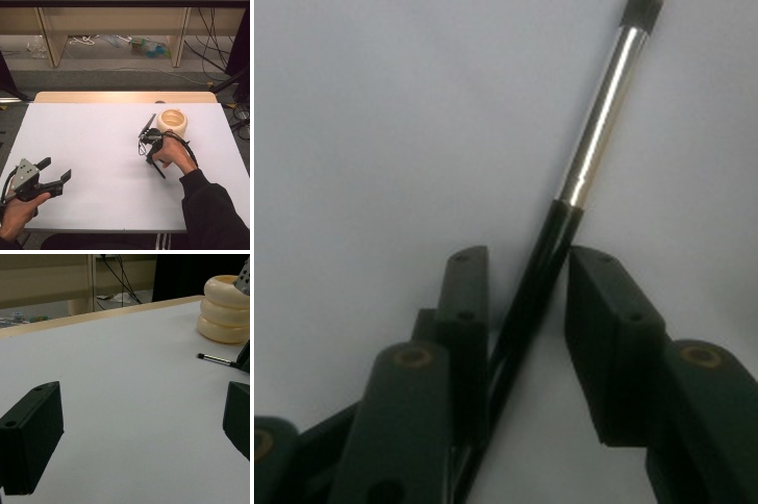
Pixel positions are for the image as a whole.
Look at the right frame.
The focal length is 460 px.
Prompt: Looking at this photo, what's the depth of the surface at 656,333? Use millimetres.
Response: From where the picture was taken, the surface at 656,333 is about 70mm away.

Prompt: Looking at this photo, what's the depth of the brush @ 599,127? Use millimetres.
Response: From where the picture was taken, the brush @ 599,127 is about 111mm away.

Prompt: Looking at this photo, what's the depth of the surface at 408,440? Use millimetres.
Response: From where the picture was taken, the surface at 408,440 is about 51mm away.

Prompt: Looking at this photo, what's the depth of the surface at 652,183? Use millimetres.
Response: From where the picture was taken, the surface at 652,183 is about 113mm away.

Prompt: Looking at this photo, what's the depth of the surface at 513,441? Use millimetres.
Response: From where the picture was taken, the surface at 513,441 is about 119mm away.

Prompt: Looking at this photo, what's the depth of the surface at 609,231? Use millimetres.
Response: From where the picture was taken, the surface at 609,231 is about 114mm away.

